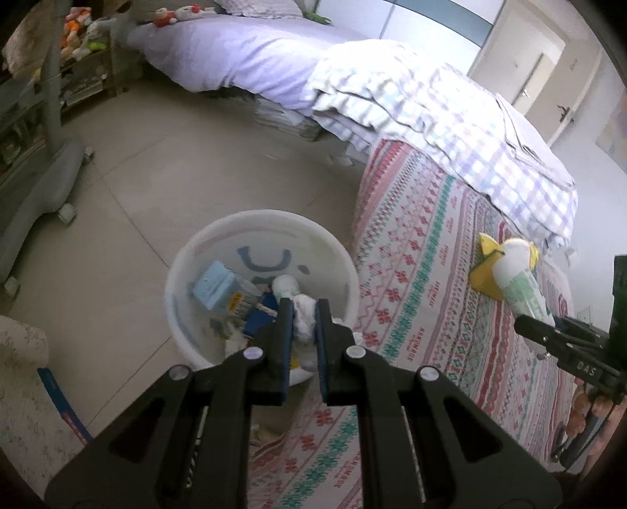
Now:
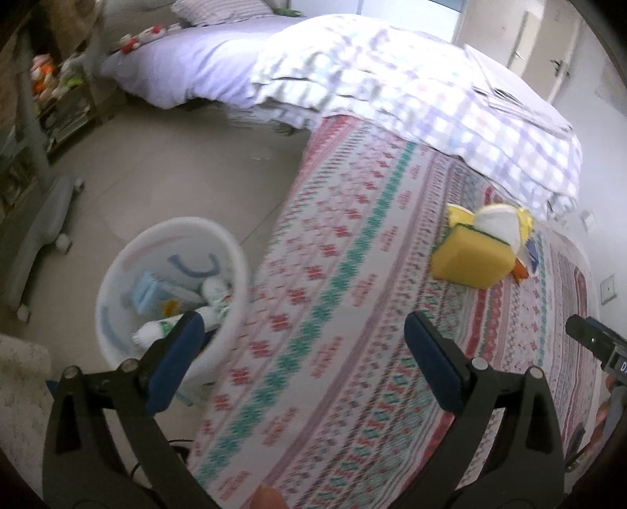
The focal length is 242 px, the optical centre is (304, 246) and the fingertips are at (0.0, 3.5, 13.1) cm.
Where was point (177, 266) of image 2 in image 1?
[243, 258]
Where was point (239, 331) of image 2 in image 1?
[356, 323]
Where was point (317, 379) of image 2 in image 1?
[411, 361]
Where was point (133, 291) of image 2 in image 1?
[197, 281]
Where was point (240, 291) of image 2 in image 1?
[356, 288]
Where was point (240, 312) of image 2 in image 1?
[357, 306]
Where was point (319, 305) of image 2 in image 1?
[408, 303]
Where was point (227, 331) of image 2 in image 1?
[351, 322]
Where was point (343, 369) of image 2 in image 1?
[426, 353]
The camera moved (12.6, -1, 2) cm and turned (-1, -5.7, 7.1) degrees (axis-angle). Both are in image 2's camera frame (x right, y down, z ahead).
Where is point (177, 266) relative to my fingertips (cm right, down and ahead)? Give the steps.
Match in image 1: (243, 258)
Lens distortion: too large to triangulate
Depth ≈ 29.7 cm
Right of the camera ≈ -17.2 cm
Down from the camera ≈ 2.6 cm
From the fingertips = (right, down, depth) - fingertips = (-17.2, 2.6, 29.7) - (0.0, 3.5, 13.1) = (-17.2, -0.9, 16.6) cm
Between the fingers? no
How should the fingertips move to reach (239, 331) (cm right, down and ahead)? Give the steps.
Match in image 1: (356, 323)
Lens distortion: small
With the camera's turn undone = (356, 323) rotated by (1, 5.7, -7.1) degrees = (391, 312)
Parallax in x = 391 - 239 = 152 px
Pixels from centre = 391 - 304 = 87 px
Depth = (focal length × move right - pixels from centre × move ahead) / parallax = (242 × 12.6 - 87 × 2) / 152 = (3049.2 - 174) / 152 = 2875.2 / 152 = 18.9 cm
Right of the camera ≈ -5.4 cm
Down from the camera ≈ 7.1 cm
From the fingertips = (right, down, depth) - fingertips = (-5.4, 7.1, 18.9) - (0.0, 3.5, 13.1) = (-5.4, 3.6, 5.8) cm
Between the fingers? no
